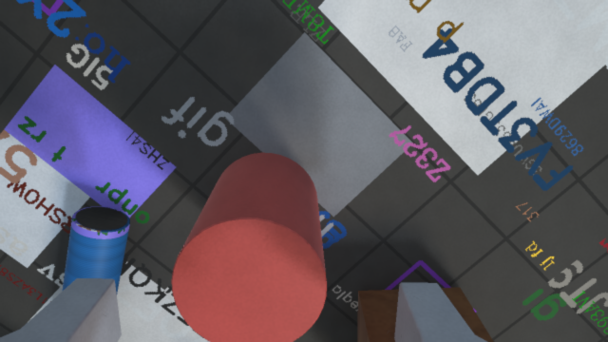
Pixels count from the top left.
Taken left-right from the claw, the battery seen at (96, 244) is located 2 inches to the left.
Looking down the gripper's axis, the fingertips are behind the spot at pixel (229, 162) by 2 inches.
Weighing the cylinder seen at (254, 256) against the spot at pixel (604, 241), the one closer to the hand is the cylinder seen at (254, 256).
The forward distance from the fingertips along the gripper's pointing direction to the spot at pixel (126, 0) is 2 inches.
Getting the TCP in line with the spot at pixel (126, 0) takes 2 inches to the left and 3 inches up.
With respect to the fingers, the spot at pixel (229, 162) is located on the left.
